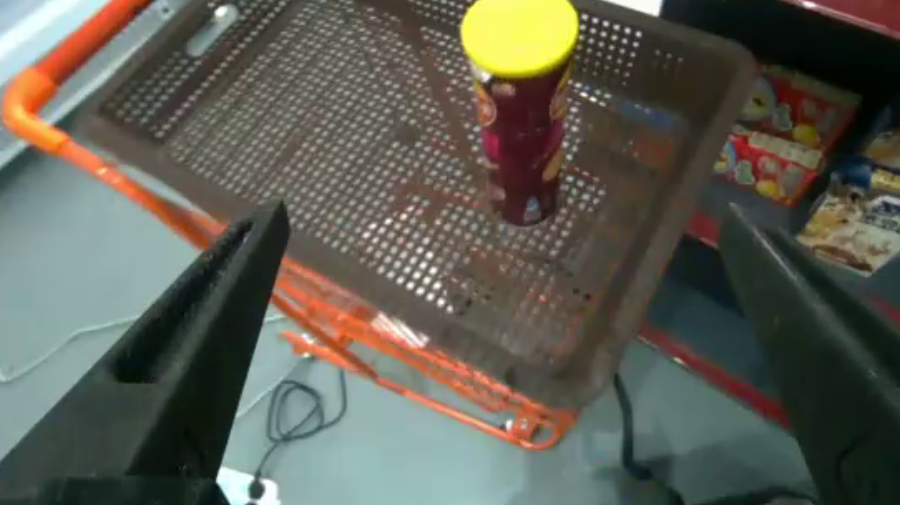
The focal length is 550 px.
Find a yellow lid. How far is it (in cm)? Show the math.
Pixel: (520, 30)
Edges: (460, 31), (577, 31)
Size in the image = 577 - 460 = 117 px
Physical size ≈ 7.3 cm
Distance = focal length * physical size / size in the image = 550 * 7.3 / 117 = 34.3 cm
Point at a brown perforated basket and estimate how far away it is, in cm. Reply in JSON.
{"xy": [261, 95], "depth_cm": 63.0}
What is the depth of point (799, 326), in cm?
9.8
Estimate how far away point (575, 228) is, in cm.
52.4
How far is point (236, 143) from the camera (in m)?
0.612
